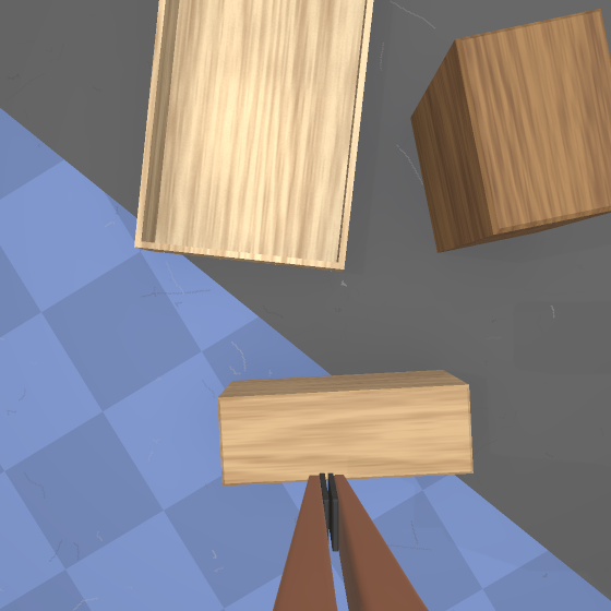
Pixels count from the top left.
The point at (219, 69) sits 225 mm from the camera.
The tray near (254, 130) lies at roughly 225 mm from the camera.
The camera sees the point at (143, 10) at a depth of 227 mm.
The actual distance between the block near (517, 131) and the tray near (254, 130) is close to 115 mm.
The distance from the camera to the block near (517, 131) comes out to 155 mm.
The point at (120, 362) has a depth from the camera of 232 mm.
